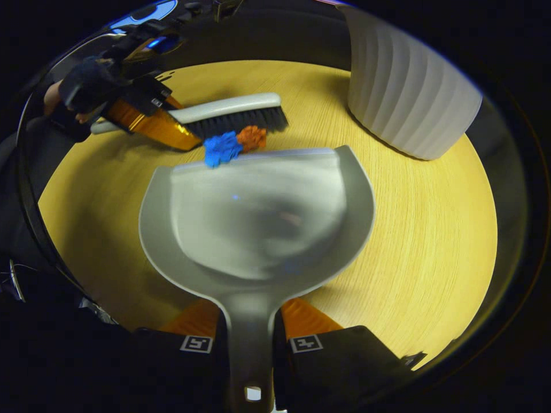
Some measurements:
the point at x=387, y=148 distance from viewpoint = 20.8 cm.
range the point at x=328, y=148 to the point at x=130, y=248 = 25.2 cm.
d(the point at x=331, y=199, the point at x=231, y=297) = 12.0 cm.
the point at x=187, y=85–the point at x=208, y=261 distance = 46.2 cm.
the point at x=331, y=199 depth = 15.8 cm.
